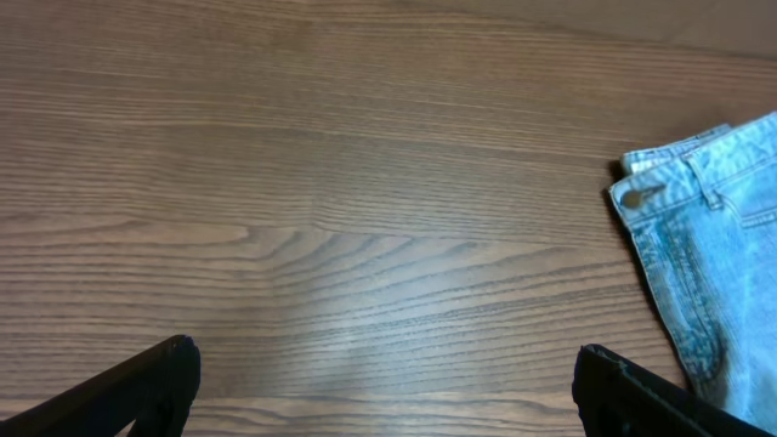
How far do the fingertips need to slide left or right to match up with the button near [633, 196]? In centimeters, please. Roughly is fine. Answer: right by 22
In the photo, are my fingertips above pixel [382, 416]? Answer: yes
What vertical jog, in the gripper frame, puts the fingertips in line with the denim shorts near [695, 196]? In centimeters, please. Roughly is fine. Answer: down by 6
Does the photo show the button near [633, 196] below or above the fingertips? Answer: above
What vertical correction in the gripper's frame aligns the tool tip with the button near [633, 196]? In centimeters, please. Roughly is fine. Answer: down by 7
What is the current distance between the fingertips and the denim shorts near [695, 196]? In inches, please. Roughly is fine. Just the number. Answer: 15
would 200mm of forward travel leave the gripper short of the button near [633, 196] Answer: yes
